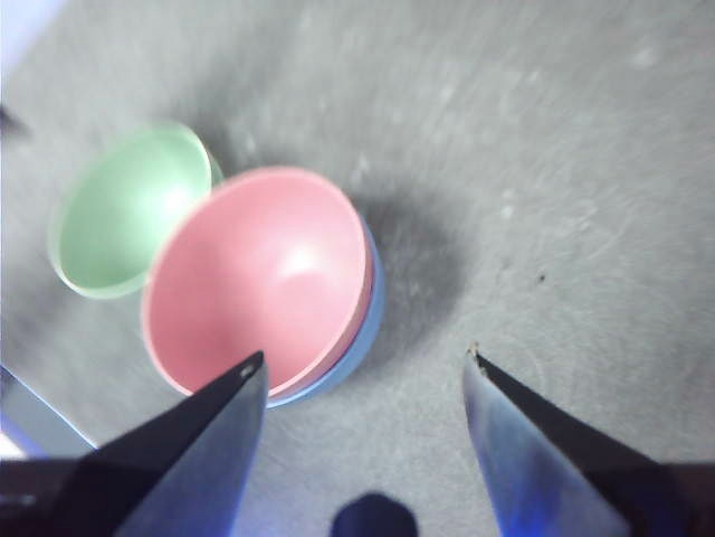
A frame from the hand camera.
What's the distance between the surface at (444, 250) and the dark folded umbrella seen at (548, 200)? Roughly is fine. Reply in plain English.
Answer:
This photo doesn't show any dark folded umbrella.
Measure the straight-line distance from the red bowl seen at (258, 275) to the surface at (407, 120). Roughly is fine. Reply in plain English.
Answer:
The red bowl seen at (258, 275) and the surface at (407, 120) sit about 18 centimetres from each other.
